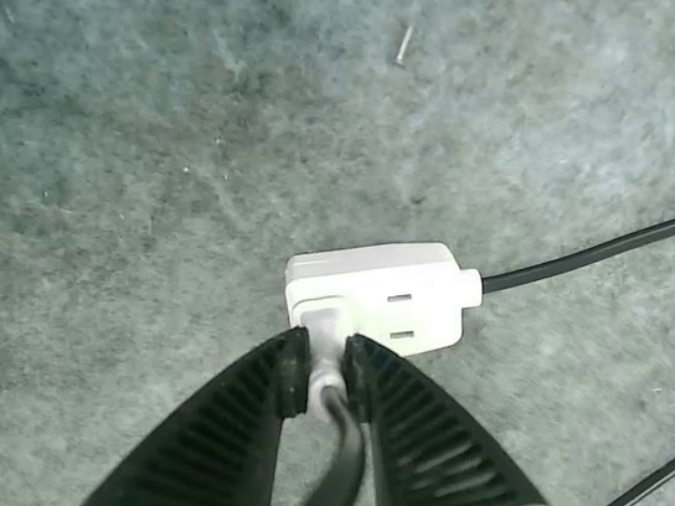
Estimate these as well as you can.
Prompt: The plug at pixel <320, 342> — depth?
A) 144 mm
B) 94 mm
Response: A

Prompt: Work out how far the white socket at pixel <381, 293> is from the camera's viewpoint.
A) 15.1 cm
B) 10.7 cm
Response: A

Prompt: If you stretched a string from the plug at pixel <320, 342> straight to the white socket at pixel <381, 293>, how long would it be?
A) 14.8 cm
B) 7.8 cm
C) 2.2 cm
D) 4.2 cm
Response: C

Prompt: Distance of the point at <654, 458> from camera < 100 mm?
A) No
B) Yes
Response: A

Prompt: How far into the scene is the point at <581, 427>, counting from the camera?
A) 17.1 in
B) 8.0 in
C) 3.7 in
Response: B

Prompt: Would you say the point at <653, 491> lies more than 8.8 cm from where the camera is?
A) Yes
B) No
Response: A

